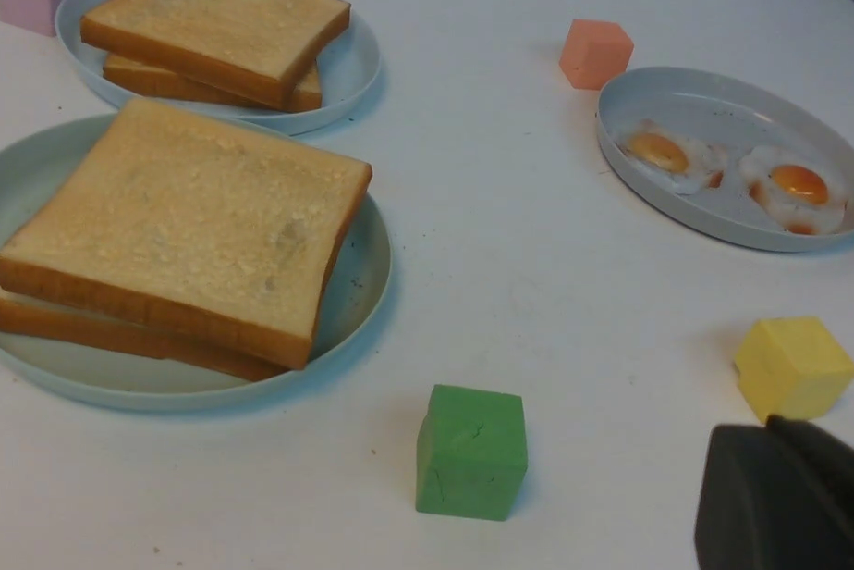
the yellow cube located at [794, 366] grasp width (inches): 2
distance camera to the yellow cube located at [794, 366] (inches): 14
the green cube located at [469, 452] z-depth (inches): 11
